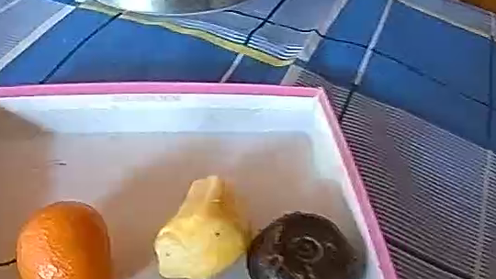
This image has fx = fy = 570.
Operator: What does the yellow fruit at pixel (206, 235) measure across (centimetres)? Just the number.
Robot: 3.9
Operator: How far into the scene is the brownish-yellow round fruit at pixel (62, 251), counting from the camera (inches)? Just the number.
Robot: 7.7
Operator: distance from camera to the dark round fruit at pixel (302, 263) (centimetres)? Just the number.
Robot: 22.2
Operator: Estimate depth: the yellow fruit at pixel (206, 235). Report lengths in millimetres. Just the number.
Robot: 216
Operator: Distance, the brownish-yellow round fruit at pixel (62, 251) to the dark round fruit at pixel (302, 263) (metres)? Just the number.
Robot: 0.092
